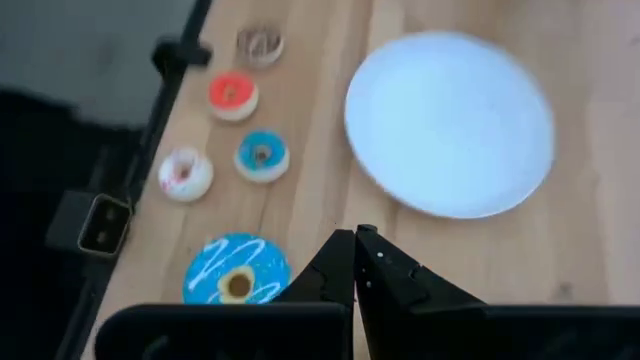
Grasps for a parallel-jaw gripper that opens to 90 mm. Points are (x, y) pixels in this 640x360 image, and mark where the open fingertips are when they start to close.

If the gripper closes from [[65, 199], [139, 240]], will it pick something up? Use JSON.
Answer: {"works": true}

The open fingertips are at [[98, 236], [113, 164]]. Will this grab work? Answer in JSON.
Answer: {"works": false, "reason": "finger_hits_object"}

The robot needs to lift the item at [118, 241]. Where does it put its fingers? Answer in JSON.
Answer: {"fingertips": [[50, 262], [133, 247]]}

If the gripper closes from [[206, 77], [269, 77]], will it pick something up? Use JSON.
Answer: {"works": false, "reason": "slips"}

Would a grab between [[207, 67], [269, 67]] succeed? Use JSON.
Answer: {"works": false, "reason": "misses"}

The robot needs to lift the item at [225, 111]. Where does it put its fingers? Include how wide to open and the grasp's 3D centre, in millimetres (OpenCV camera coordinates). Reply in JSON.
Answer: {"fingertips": [[199, 112], [267, 89]], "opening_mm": 68, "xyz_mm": [-83, -78, 312]}

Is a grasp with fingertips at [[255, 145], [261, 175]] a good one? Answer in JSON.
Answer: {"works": false, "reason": "too_narrow"}

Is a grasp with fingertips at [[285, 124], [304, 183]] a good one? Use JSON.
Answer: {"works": false, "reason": "slips"}

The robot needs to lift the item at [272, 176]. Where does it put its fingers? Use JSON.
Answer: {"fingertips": [[223, 172], [300, 147]]}

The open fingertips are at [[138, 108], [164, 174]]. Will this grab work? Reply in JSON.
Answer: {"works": false, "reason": "finger_hits_object"}

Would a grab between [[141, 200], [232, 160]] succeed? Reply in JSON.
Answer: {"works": false, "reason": "blocked"}

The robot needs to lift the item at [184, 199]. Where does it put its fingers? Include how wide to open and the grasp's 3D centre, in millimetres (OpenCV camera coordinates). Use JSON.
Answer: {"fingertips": [[156, 196], [220, 159]], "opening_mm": 63, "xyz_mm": [-116, -4, 286]}

